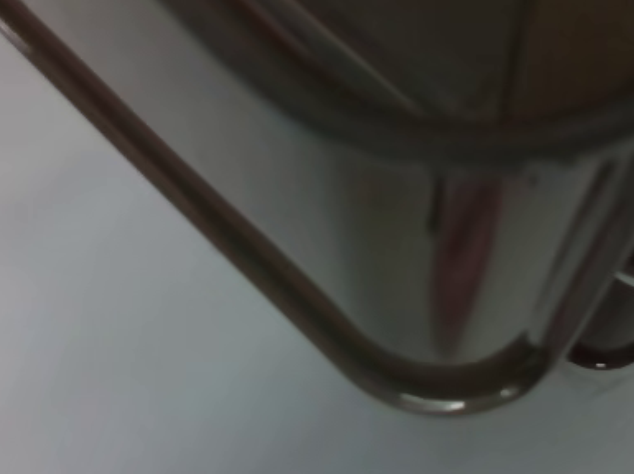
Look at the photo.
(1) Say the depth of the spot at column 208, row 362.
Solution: 333 mm
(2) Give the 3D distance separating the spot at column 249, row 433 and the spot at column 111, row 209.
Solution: 90 mm
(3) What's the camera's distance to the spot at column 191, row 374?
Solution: 332 mm
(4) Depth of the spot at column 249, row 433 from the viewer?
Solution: 328 mm
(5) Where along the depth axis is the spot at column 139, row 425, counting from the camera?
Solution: 330 mm
